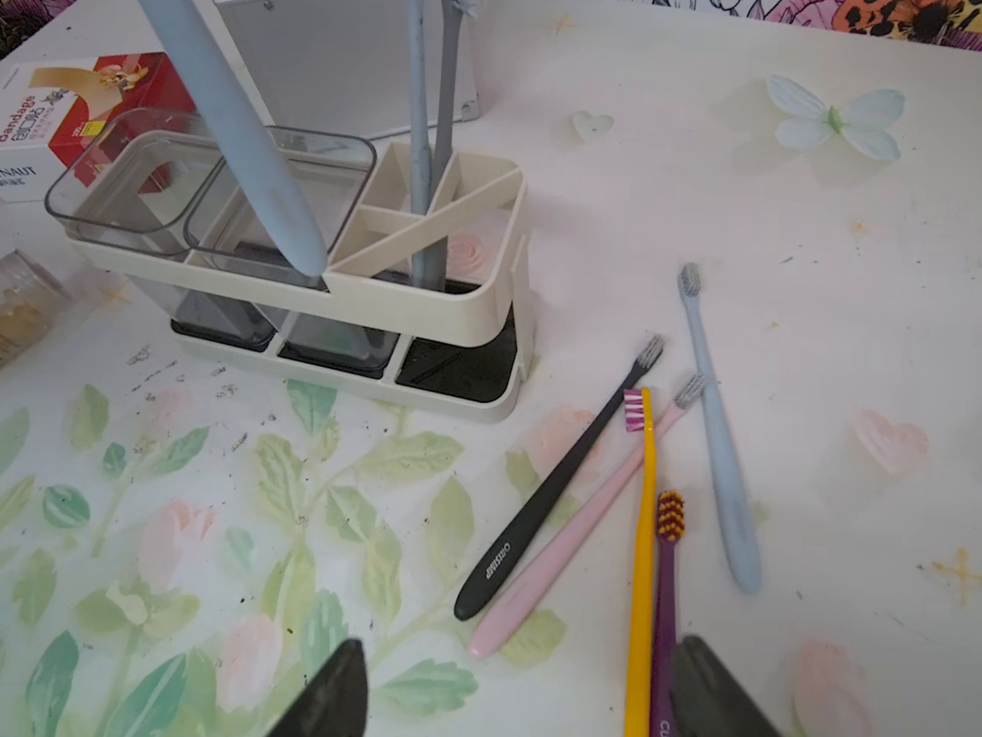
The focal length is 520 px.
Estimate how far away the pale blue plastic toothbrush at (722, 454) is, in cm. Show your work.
Actual size ≈ 18.4 cm
Edges: (686, 264), (749, 593)
Size in the image = √((749 - 686)² + (593 - 264)²) = 335 px
Distance from the camera = focal length · actual size / size in the image = 520 · 18.4 / 335 = 28.6 cm
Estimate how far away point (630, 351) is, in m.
0.323
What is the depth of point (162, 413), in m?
0.320
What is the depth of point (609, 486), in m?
0.279
